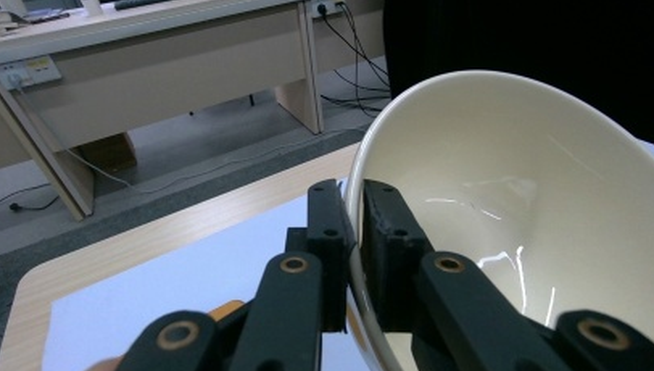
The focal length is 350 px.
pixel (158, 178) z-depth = 5.8 ft
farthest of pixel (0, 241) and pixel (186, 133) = pixel (186, 133)
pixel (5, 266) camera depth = 4.4 ft
